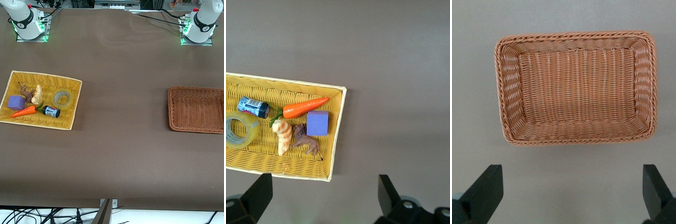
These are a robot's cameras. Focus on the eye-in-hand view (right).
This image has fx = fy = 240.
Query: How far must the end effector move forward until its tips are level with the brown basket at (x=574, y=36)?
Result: Roughly 34.8 cm
